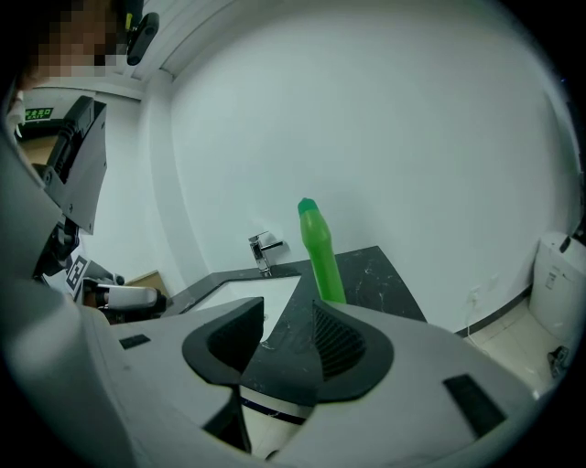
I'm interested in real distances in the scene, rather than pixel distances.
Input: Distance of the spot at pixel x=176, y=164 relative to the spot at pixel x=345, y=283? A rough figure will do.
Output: Roughly 122 centimeters
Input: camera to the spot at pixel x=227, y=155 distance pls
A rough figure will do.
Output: Roughly 61 centimeters
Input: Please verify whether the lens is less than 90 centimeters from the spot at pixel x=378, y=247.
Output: Yes
